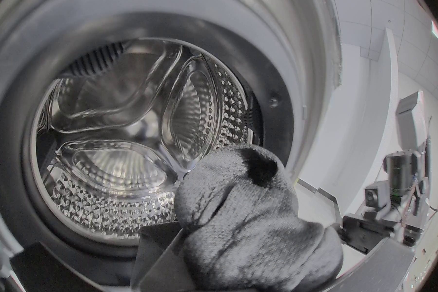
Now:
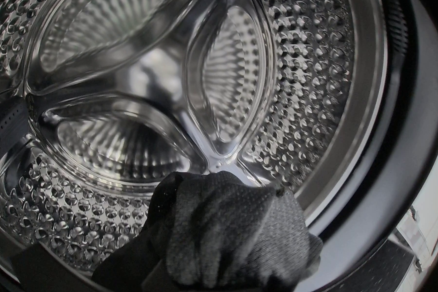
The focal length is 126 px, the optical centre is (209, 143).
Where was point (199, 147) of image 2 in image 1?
[171, 165]
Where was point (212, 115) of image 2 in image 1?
[178, 145]
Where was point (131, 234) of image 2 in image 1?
[128, 223]
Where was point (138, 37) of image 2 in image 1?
[132, 106]
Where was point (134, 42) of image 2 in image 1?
[130, 109]
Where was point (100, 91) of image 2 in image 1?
[109, 135]
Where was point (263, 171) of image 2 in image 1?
hidden
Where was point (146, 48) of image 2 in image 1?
[137, 112]
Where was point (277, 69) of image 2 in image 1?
[223, 110]
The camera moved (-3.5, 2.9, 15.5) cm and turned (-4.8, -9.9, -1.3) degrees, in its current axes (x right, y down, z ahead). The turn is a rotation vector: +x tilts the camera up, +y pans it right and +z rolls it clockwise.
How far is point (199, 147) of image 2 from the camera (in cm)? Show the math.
Same point in image 1: (171, 165)
Lens distortion: small
Corrected for the turn = (171, 165) rotated by (4.8, 9.9, 1.3) degrees = (194, 153)
Shift in y = 153 - 147 = 6 px, too small to triangulate
Depth: about 27.0 cm
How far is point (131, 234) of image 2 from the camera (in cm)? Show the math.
Same point in image 1: (128, 223)
Lens distortion: too large to triangulate
Depth: about 17.2 cm
